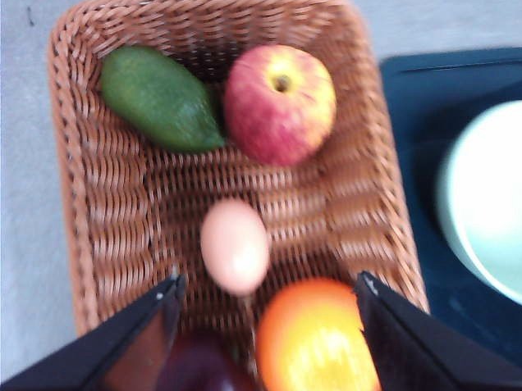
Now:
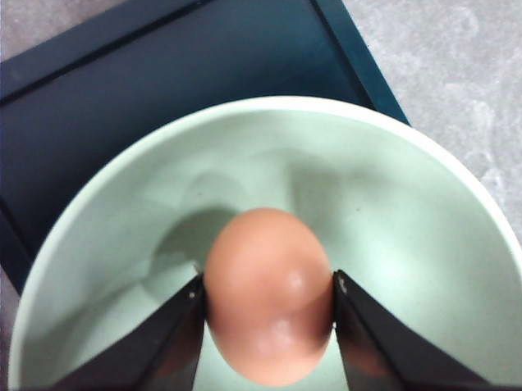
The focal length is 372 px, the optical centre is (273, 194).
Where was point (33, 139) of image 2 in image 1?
[417, 95]
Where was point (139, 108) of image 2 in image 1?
[463, 99]
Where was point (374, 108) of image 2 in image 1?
out of view
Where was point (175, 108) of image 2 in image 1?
[477, 105]
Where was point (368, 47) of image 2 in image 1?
out of view
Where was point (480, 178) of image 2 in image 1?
out of view
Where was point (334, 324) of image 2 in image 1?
on the gripper
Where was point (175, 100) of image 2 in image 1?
[478, 102]
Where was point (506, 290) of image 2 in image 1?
out of view
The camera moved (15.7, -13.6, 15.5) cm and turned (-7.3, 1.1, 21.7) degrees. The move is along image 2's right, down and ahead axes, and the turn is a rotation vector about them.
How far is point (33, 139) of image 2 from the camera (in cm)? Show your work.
Same point in image 1: (417, 95)
Lens distortion: small
With the camera's turn undone = (417, 95) rotated by (7.3, -1.1, -21.7) degrees = (358, -4)
Shift in x = 358 − 33 = 325 px
Pixels from centre = 358 − 273 = 85 px
Depth = (focal length × move right − pixels from centre × move ahead) / shift = (372 × 15.7 − 85 × 15.5) / 325 = (5840.4 − 1317.5) / 325 = 4522.9 / 325 = 13.9 cm
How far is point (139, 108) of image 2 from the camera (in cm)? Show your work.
Same point in image 1: (463, 99)
Lens distortion: small
With the camera's turn undone = (463, 99) rotated by (7.3, -1.1, -21.7) degrees = (405, -18)
Shift in x = 405 − 139 = 266 px
Pixels from centre = 405 − 273 = 132 px
Depth = (focal length × move right − pixels from centre × move ahead) / shift = (372 × 15.7 − 132 × 15.5) / 266 = (5840.4 − 2046) / 266 = 3794.4 / 266 = 14.3 cm
